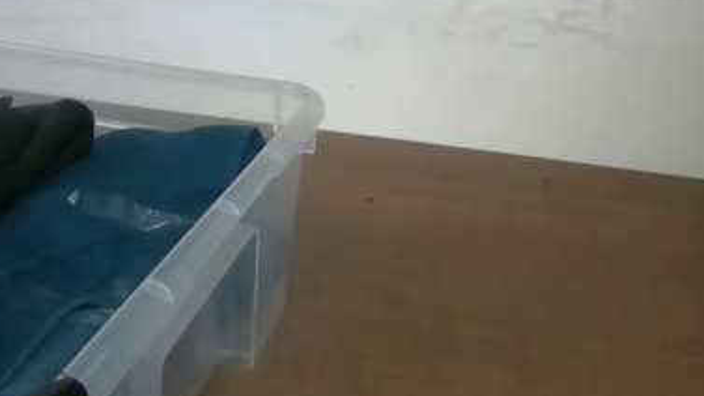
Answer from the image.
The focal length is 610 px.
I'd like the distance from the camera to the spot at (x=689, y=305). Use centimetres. 42.1 centimetres.
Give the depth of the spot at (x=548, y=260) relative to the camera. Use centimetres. 46.0 centimetres.
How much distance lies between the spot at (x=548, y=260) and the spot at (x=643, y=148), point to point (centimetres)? 23.3 centimetres.
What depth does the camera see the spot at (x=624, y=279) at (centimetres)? 44.4 centimetres.
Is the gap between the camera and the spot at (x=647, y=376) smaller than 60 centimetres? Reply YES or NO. YES.
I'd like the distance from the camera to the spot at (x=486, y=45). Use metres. 0.581 metres.
